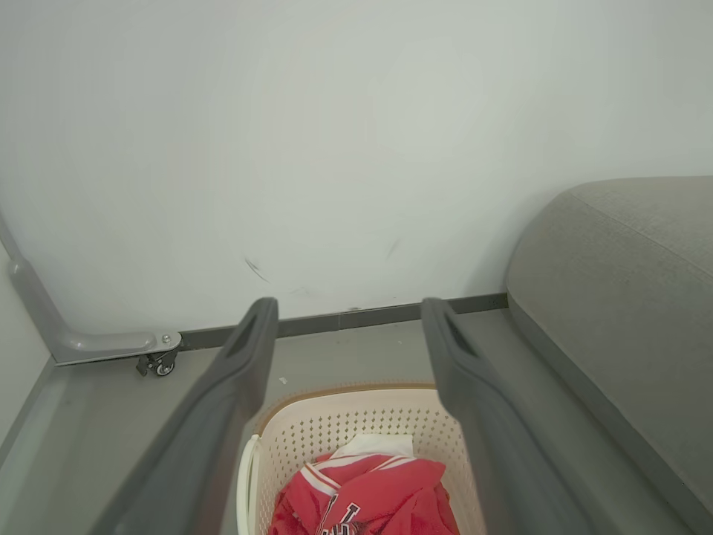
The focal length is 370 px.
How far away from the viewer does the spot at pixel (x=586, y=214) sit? 56.4 cm
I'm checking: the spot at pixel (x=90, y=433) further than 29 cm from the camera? yes
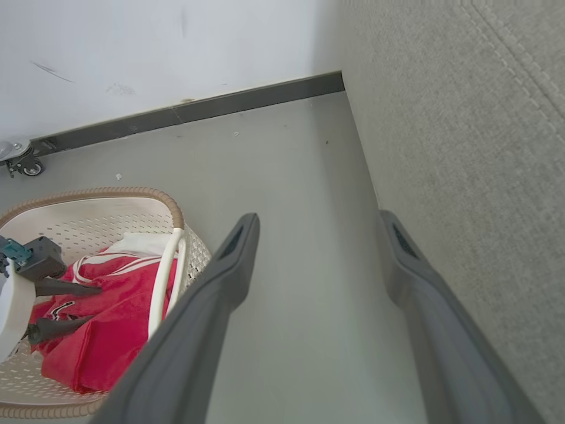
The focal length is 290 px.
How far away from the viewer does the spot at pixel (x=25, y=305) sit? 28.5 cm
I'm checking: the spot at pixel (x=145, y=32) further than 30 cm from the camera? yes
